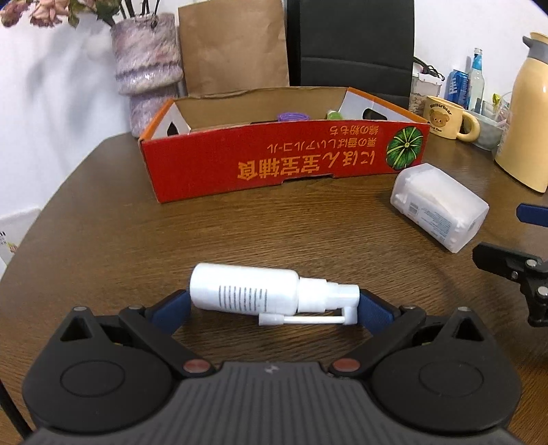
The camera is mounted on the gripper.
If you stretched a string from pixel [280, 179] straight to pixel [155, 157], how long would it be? 0.128 m.
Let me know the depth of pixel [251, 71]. 0.419 m.
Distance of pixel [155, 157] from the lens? 0.211 m.
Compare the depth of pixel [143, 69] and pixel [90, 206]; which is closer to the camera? Pixel [90, 206].
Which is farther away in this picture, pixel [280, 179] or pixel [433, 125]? Pixel [433, 125].
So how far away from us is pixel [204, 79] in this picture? 0.427 m.
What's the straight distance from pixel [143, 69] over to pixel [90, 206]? 0.256 m.
